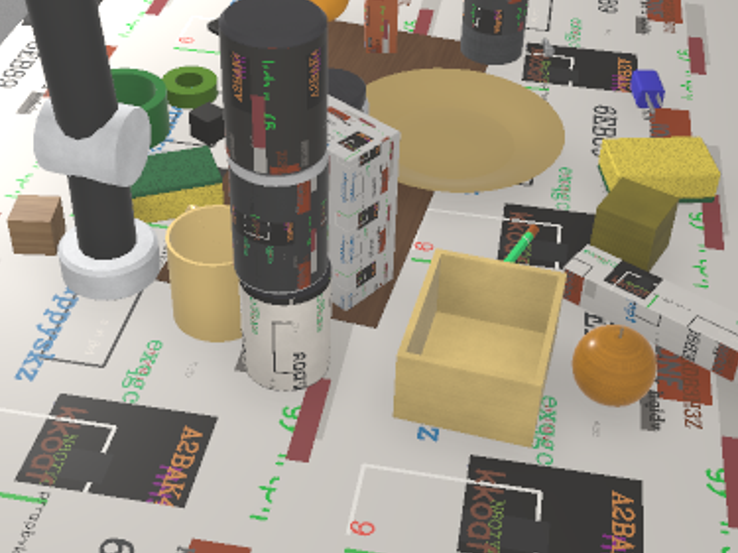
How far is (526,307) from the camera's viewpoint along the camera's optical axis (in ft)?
3.35

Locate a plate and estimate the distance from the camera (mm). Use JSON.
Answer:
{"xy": [465, 128], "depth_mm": 1279}

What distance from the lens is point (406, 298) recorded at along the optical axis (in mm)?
1070

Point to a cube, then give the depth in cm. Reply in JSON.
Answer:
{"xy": [207, 122], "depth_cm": 123.0}

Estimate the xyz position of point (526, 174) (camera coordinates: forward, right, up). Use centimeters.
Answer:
(119.0, 16.0, 10.4)

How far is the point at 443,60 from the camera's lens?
1.40m

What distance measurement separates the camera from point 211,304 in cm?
98.9

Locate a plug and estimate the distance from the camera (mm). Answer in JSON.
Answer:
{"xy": [648, 89], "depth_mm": 1314}

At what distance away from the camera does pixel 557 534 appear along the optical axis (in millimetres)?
874

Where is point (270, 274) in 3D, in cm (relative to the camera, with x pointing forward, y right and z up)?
(88.5, -7.4, 0.2)

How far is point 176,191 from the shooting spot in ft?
3.70

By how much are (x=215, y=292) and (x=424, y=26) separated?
0.62 metres

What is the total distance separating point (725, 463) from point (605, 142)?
0.40 m

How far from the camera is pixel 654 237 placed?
42.12 inches

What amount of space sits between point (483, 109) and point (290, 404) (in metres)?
0.49

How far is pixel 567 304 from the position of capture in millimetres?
1070

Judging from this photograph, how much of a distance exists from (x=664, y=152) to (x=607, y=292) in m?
0.23
